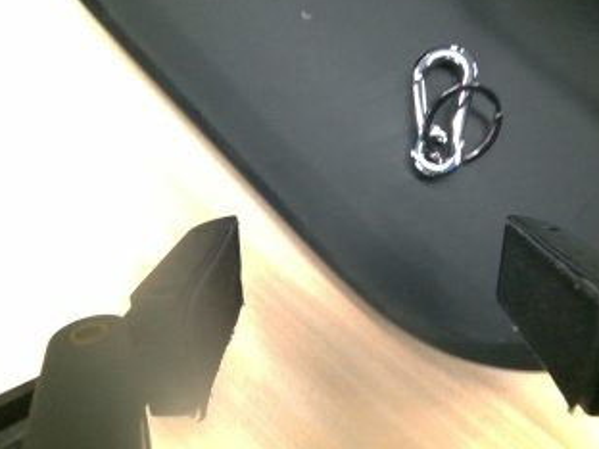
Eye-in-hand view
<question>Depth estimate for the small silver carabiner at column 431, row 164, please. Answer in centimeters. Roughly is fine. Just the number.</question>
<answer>16</answer>
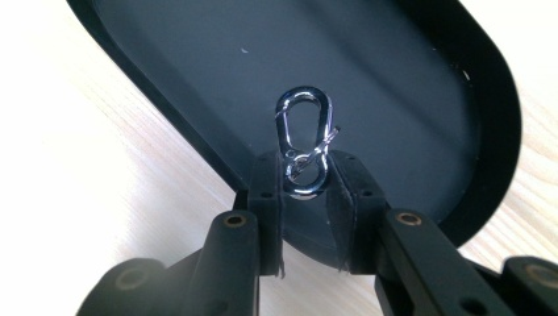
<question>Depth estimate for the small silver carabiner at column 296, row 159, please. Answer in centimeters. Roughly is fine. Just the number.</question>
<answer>10</answer>
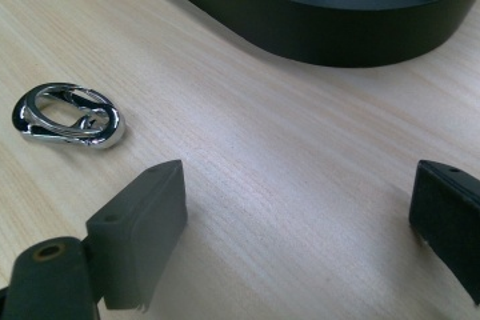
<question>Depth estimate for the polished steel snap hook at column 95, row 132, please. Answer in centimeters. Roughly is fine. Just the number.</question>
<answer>11</answer>
